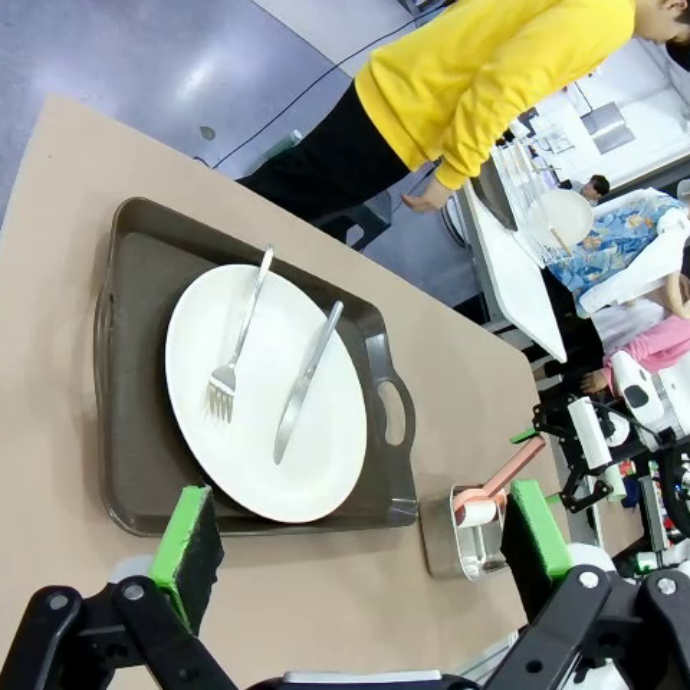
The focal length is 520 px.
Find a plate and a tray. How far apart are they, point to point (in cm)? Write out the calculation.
Plate: pixel (302, 489), depth ≈ 47.6 cm
Tray: pixel (161, 250), depth ≈ 45.6 cm
Offset in the image plane ≈ 25.8 cm
Depth offset = 47.6 - 45.6 = 2.0 cm
Total distance = √(offset in the image plane² + depth offset²) = √(25.8² + 2.0²) = 25.9 cm
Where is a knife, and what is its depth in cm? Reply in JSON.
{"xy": [299, 391], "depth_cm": 52.3}
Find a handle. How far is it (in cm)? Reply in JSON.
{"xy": [270, 252], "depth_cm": 51.4}
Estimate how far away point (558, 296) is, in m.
2.226
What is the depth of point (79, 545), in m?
0.309
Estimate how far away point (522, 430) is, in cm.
105.6
